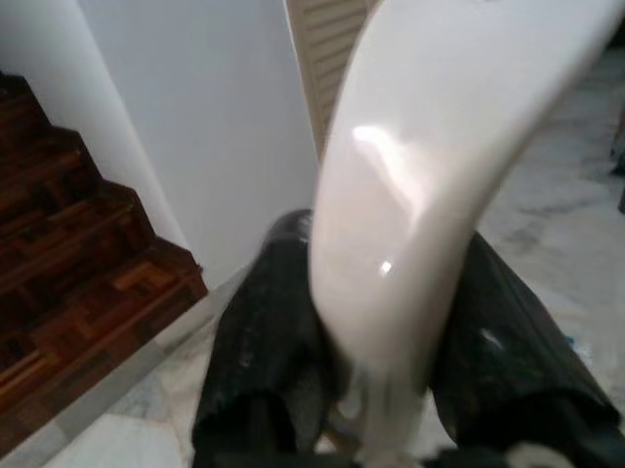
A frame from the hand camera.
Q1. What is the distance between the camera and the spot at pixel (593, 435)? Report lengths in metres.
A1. 0.068 metres

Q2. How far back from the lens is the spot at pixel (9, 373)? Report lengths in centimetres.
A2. 90.4 centimetres

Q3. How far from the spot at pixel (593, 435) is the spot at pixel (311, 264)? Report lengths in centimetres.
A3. 5.7 centimetres

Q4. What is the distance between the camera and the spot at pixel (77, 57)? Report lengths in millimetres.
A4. 890 millimetres

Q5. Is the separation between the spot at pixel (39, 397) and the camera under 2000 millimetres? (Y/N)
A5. Y

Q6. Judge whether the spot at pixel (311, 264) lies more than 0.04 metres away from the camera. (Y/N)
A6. Y

